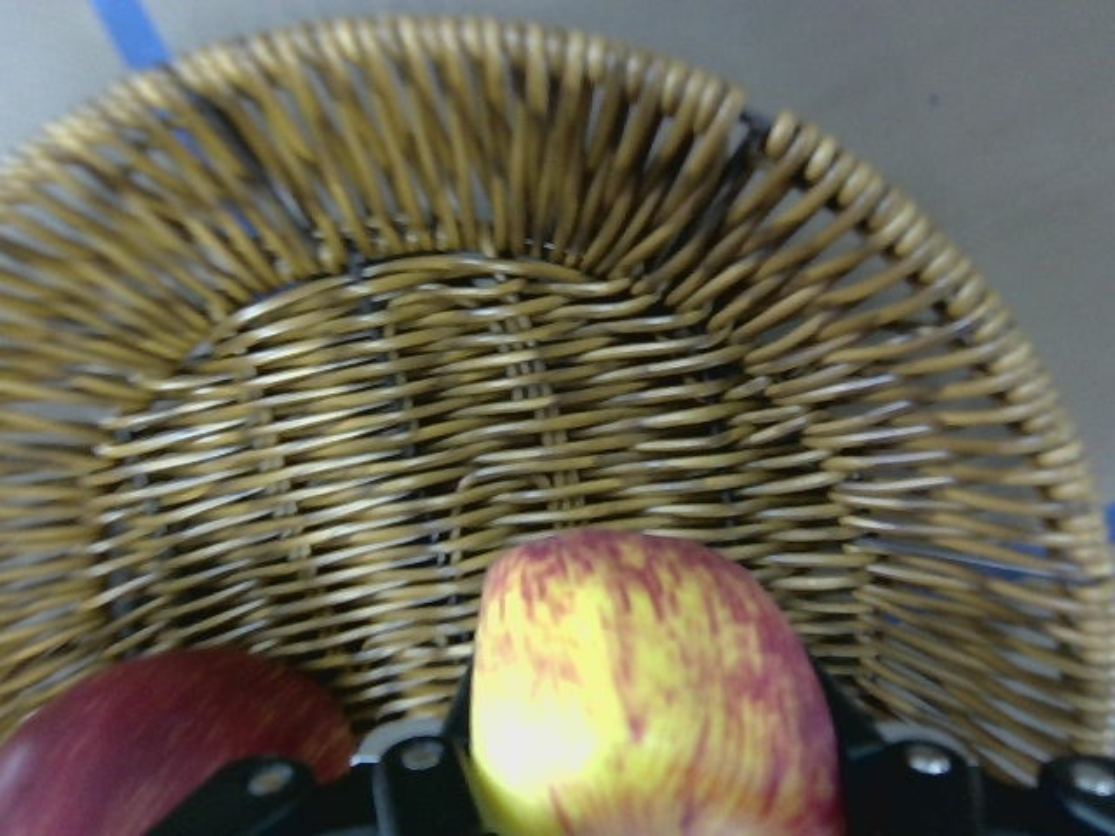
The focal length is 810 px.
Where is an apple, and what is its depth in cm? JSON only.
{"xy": [648, 697], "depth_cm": 10.7}
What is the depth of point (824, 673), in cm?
12.5
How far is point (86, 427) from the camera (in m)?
0.190
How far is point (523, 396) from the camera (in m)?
0.191
